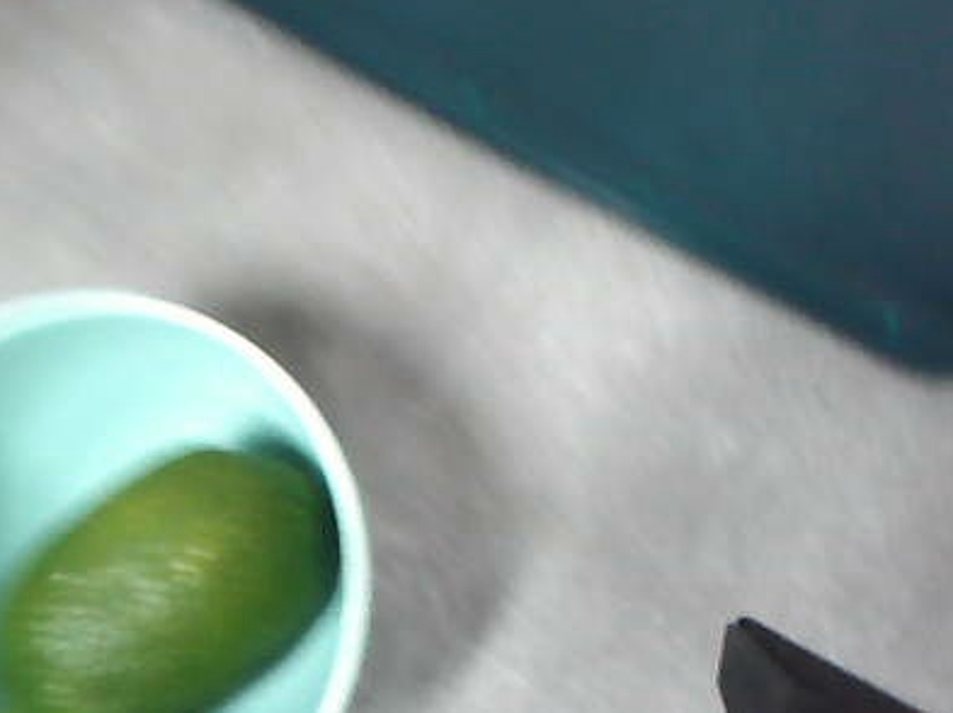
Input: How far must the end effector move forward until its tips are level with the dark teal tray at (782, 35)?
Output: 16.9 cm from the fingertips.
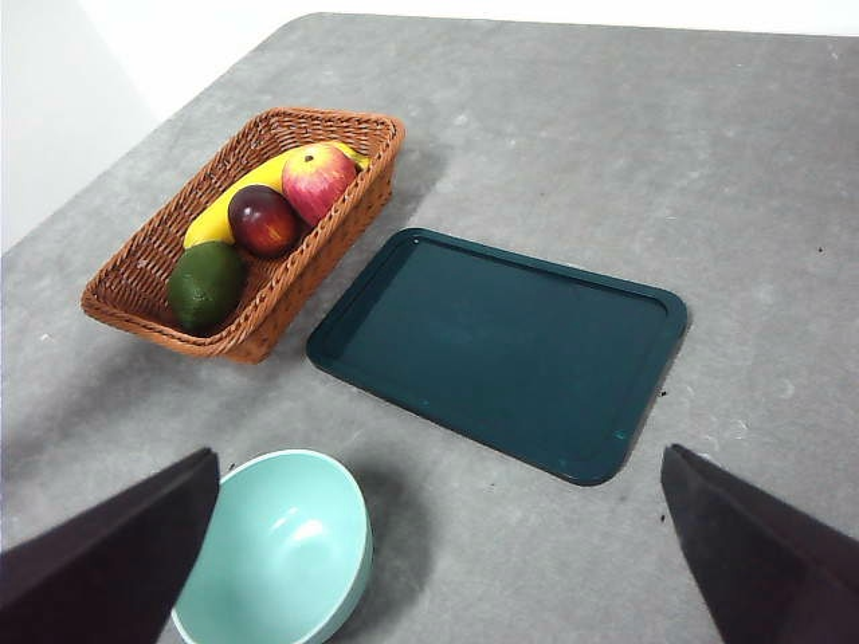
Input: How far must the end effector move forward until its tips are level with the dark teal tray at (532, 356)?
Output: 30.3 cm from the fingertips.
